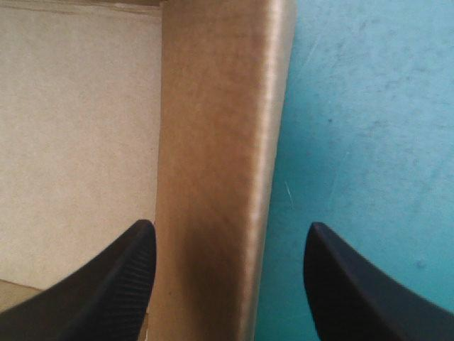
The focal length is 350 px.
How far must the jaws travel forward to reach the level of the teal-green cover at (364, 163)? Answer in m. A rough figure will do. Roughly 0.06 m.
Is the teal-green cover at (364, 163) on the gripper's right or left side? Right, I think.
